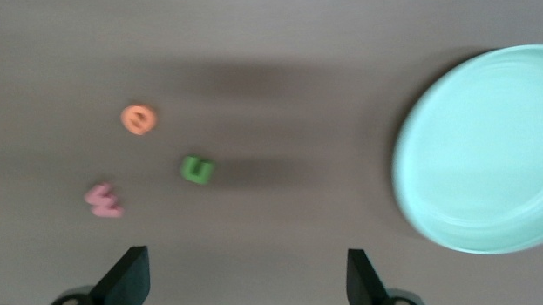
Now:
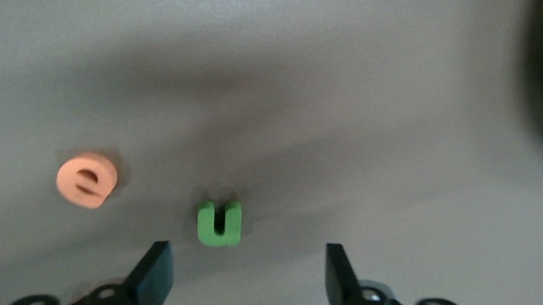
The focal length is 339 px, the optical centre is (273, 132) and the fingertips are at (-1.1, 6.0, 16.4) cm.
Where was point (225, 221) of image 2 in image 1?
[201, 169]
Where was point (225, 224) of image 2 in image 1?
[201, 170]
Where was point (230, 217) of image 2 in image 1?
[205, 168]
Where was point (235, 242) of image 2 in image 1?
[204, 182]
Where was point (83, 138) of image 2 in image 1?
[146, 97]
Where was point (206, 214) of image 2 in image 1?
[192, 161]
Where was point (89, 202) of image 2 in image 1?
[134, 130]
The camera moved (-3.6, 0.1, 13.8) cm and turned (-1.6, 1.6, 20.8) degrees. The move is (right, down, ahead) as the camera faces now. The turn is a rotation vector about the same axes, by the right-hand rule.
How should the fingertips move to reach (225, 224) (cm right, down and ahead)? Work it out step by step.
In image 1: (201, 170)
Lens distortion: small
Corrected for the turn = (201, 170) rotated by (1.6, -1.6, -20.8) degrees = (208, 186)
Disparity in y = 186 − 224 = -38 px
Pixels from centre = 186 − 132 = 54 px
Depth = (focal length × move down − pixels from centre × move ahead) / disparity = (339 × 0.1 − 54 × 13.8) / (-38) = (33.9 − 745.2) / (-38) = -711.3 / (-38) = 18.7 cm
Right of the camera = (x − centre x) × depth / focal length = (225 − 273) × 18.7 / 339 = -2.6 cm
Down from the camera = (y − centre y) × depth / focal length = (224 − 132) × 18.7 / 339 = 5.1 cm
Offset = (right, down, depth) − fingertips = (-2.6, 5.1, 18.7) − (-1.1, 6.0, 16.4) = (-1.5, -0.9, 2.3) cm
Is that point where the fingertips would close? no
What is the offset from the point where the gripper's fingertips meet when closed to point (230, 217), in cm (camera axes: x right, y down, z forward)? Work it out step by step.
In image 1: (205, 168)
Lens distortion: small
Corrected for the turn = (205, 168) rotated by (1.6, -1.6, -20.8) degrees = (211, 182)
Disparity in y = 182 − 217 = -35 px
Pixels from centre = 182 − 132 = 50 px
Depth = (focal length × move down − pixels from centre × move ahead) / disparity = (339 × 0.1 − 50 × 13.8) / (-35) = (33.9 − 690) / (-35) = -656.1 / (-35) = 18.7 cm
Right of the camera = (x − centre x) × depth / focal length = (230 − 273) × 18.7 / 339 = -2.4 cm
Down from the camera = (y − centre y) × depth / focal length = (217 − 132) × 18.7 / 339 = 4.7 cm
Offset = (right, down, depth) − fingertips = (-2.4, 4.7, 18.7) − (-1.1, 6.0, 16.4) = (-1.3, -1.3, 2.3) cm
Is that point where the fingertips would close? no
